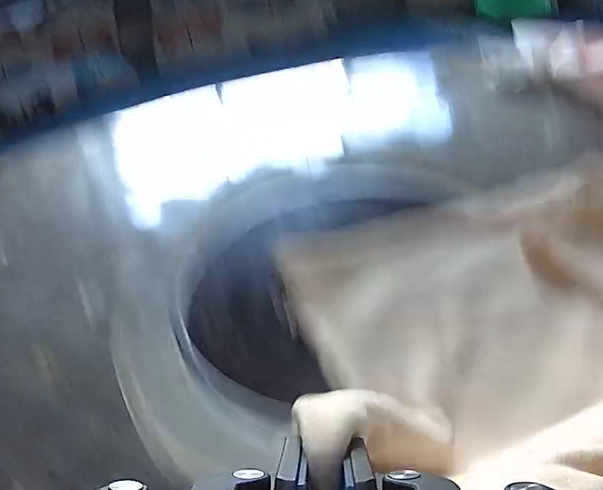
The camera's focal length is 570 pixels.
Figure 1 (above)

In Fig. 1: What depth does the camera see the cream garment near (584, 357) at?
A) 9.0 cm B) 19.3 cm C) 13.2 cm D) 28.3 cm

D

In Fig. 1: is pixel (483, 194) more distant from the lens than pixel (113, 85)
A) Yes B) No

B

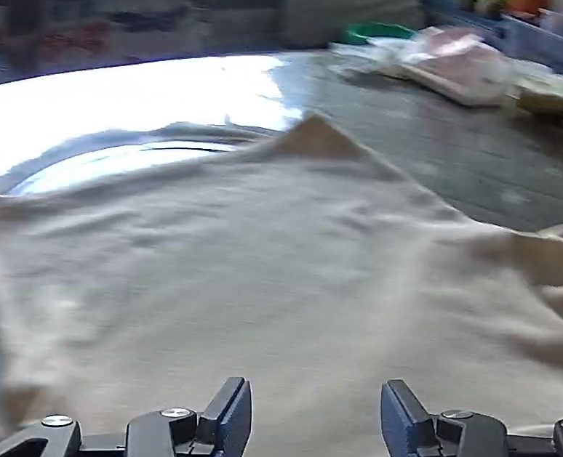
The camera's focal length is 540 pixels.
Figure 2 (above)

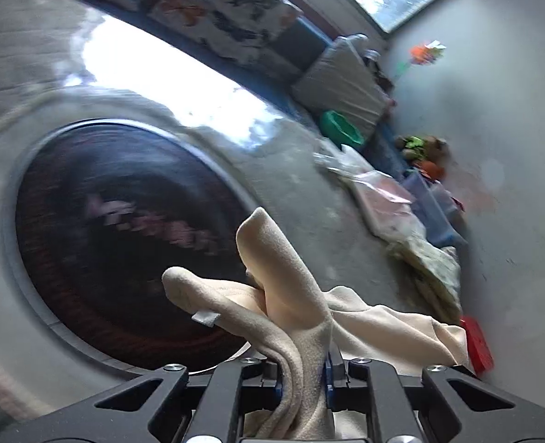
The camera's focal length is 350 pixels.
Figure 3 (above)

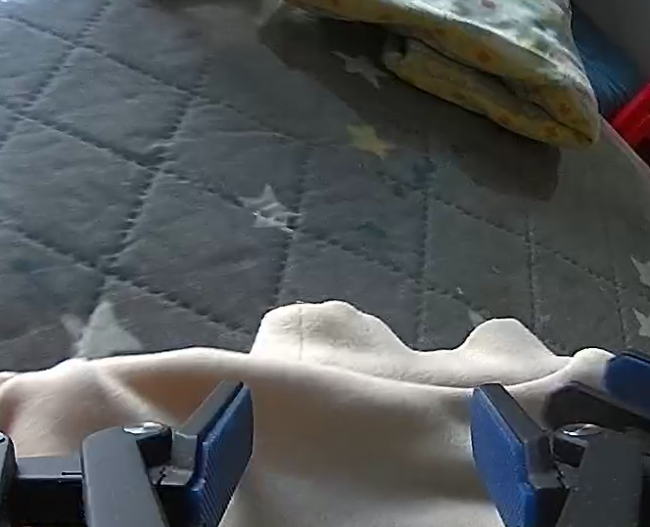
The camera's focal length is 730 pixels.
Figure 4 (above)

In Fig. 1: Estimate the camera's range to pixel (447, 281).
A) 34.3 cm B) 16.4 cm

A

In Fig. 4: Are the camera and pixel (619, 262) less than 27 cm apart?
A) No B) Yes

A

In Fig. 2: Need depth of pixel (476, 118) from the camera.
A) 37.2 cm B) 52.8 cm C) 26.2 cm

B

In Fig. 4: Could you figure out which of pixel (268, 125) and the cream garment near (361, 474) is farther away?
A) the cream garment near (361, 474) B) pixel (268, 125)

B

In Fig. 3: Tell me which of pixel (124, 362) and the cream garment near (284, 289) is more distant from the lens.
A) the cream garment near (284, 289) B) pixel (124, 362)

B

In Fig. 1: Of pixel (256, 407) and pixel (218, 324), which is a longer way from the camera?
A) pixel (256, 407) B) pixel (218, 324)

B

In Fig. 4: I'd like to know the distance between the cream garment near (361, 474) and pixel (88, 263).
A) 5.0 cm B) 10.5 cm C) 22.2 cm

B

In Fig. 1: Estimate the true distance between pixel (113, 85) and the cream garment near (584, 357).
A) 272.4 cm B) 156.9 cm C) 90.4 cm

B

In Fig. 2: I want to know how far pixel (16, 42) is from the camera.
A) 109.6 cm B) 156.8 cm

B

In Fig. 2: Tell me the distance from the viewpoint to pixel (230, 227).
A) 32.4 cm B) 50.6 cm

A

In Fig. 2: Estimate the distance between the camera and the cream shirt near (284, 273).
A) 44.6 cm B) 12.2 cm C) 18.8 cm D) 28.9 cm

D

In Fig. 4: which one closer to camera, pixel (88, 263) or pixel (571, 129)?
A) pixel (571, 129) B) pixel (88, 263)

B

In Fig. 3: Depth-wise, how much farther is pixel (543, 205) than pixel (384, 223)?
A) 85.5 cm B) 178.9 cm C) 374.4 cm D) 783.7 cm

A

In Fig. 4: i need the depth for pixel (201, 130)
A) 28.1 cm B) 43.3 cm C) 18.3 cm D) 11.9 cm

A

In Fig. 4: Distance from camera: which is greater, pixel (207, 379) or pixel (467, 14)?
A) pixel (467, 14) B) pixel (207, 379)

A

